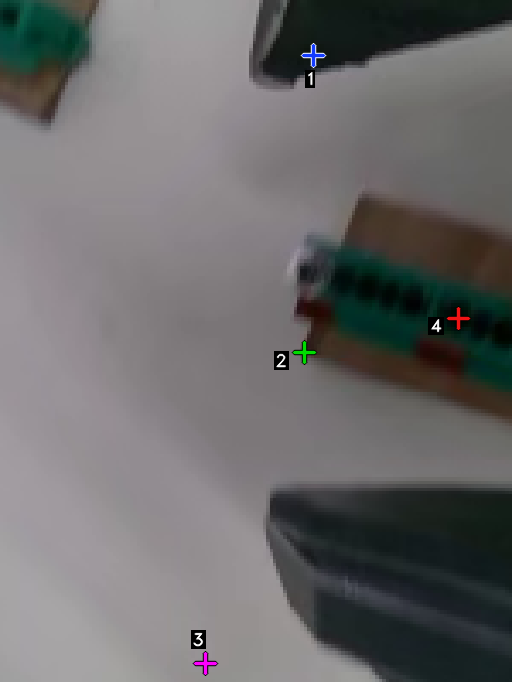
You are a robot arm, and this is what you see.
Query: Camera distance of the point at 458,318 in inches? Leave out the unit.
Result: 4.7
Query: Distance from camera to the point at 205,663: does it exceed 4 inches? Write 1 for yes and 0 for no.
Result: 1
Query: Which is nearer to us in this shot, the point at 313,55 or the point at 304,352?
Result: point at 313,55
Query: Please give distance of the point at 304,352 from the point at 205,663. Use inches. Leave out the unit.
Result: 2.2
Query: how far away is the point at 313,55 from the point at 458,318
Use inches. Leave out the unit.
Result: 1.6
